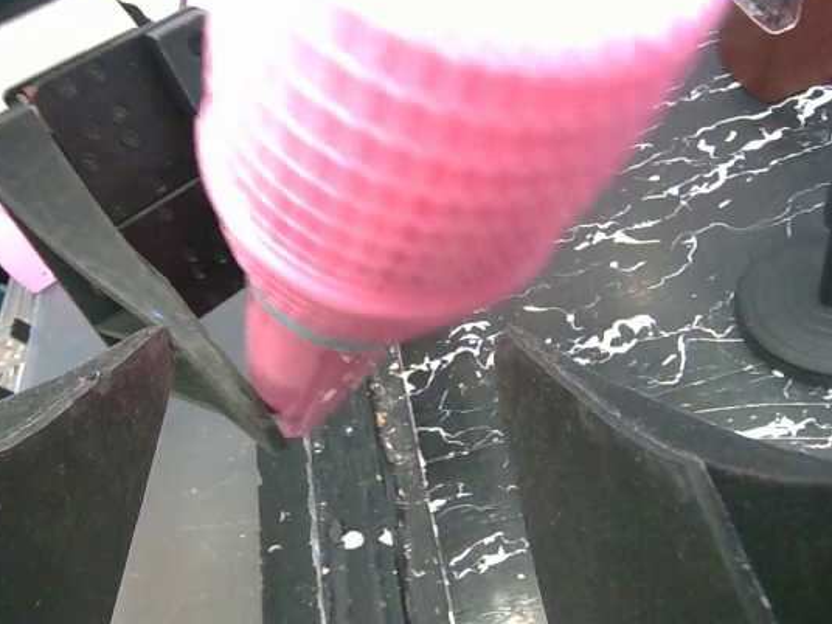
The round-base stand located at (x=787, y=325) lies ahead of the gripper tips, along the gripper axis, by 14 centimetres.
Measured sideways from the fingers, the position of the round-base stand is 30 centimetres right.
